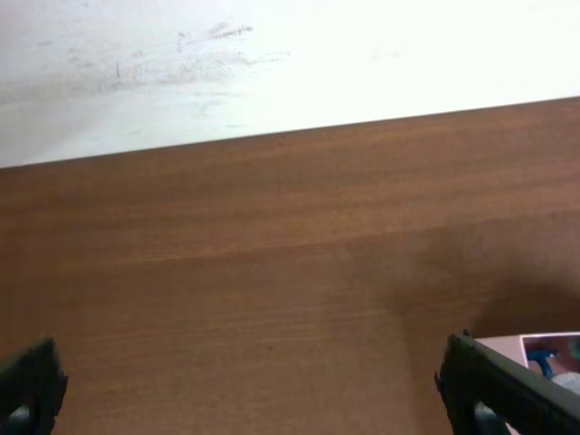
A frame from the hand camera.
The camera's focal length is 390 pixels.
Operator: Distance of point (152, 175) from the lens? Roughly is fine.
Robot: Approx. 0.48 metres
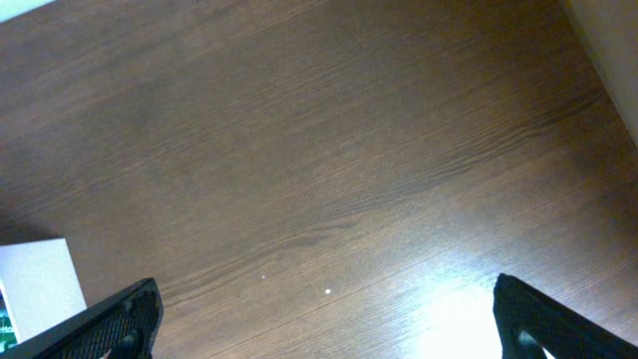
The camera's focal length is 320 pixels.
Operator: Distance of point (522, 171) from the lens? Roughly is fine.
Robot: Approx. 0.41 metres
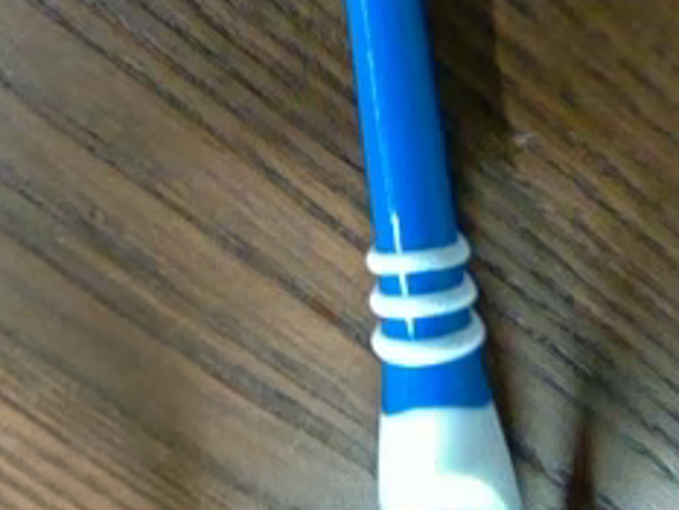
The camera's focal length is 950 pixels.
Operator: Distance of point (205, 220) from the lens? Roughly is fine.
Robot: Approx. 0.09 metres
